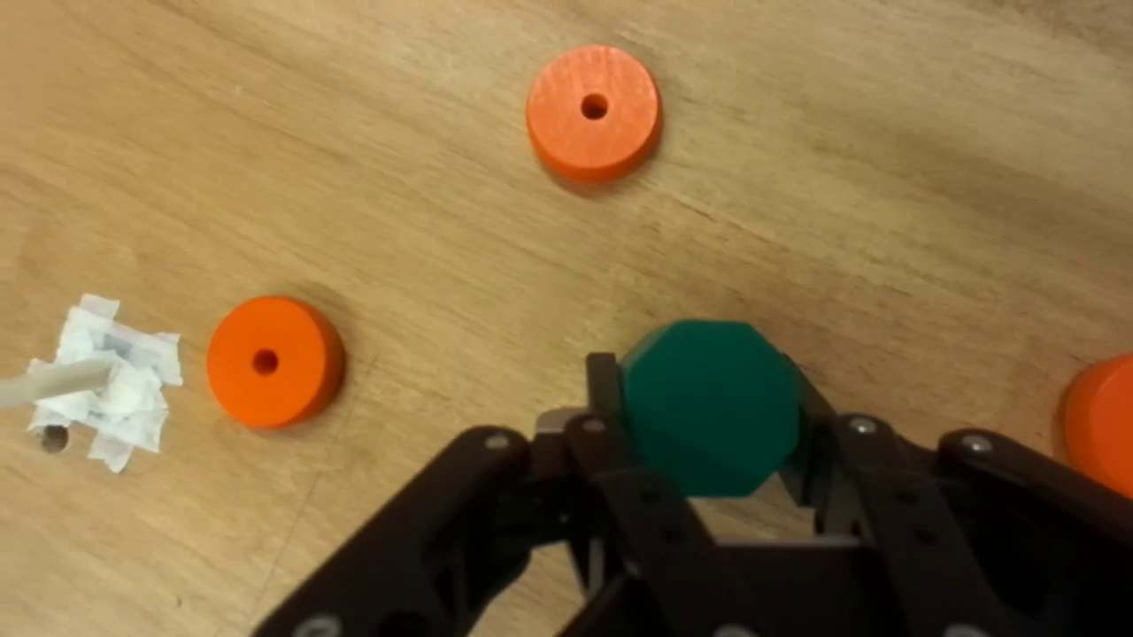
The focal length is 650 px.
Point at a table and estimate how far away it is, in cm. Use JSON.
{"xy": [425, 195], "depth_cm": 18.8}
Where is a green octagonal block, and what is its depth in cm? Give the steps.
Pixel: (711, 414)
Endpoints: (645, 339), (777, 470)
Size in the image = √((777 - 645)² + (470 - 339)²) = 186 px
Real size ≈ 4.0 cm
Depth = focal length × real size / size in the image = 650 × 4.0 / 186 = 14.0 cm
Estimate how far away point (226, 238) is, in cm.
19.3
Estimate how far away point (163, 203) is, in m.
0.196
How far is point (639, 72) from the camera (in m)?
0.174
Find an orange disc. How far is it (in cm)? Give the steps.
Pixel: (292, 368)
Endpoints: (206, 362), (346, 362)
Size in the image = 346 - 206 = 140 px
Real size ≈ 3.7 cm
Depth = focal length × real size / size in the image = 650 × 3.7 / 140 = 17.2 cm
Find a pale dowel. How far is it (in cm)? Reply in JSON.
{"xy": [54, 382], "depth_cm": 17.4}
